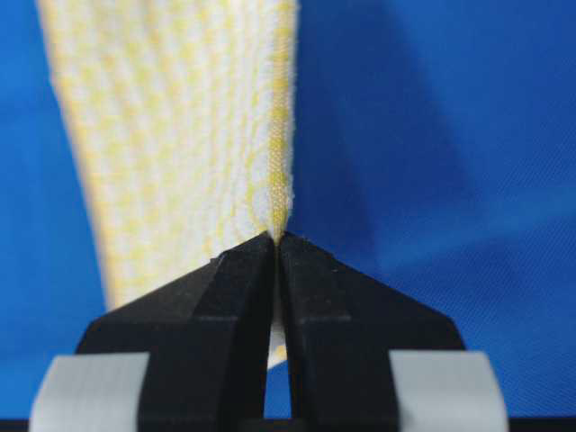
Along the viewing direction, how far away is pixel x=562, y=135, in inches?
9.4
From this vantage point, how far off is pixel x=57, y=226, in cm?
28.0
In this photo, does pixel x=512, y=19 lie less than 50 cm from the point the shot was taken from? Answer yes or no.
yes
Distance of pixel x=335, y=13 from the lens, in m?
0.267
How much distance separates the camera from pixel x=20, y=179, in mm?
289
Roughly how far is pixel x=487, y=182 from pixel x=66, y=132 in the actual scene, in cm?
19.7
